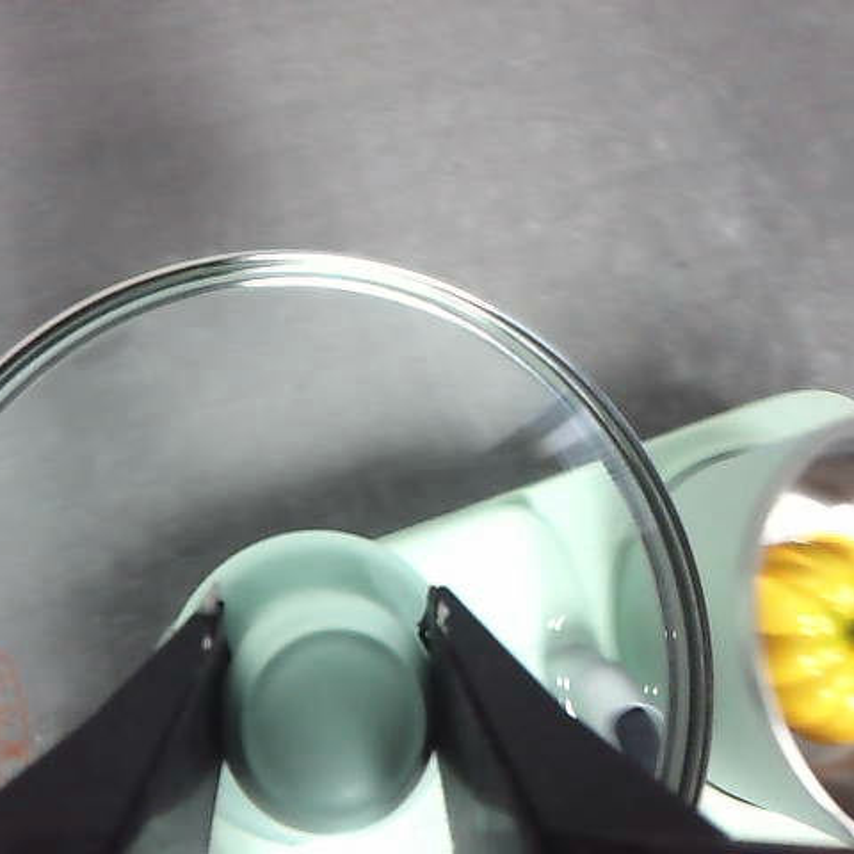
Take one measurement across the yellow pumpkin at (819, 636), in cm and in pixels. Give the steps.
True size ≈ 7.6 cm
Edge pixels: (819, 536), (819, 741)
Apparent size = 741 - 536 = 205 px
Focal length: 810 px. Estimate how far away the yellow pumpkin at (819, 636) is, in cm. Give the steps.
Depth = focal length · true size / apparent size = 810 · 7.6 / 205 = 30.0 cm
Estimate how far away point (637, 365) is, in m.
0.43
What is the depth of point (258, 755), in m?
0.10
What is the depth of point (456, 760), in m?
0.10
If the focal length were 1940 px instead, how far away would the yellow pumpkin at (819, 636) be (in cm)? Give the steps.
Depth = focal length · true size / apparent size = 1940 · 7.6 / 205 = 71.9 cm
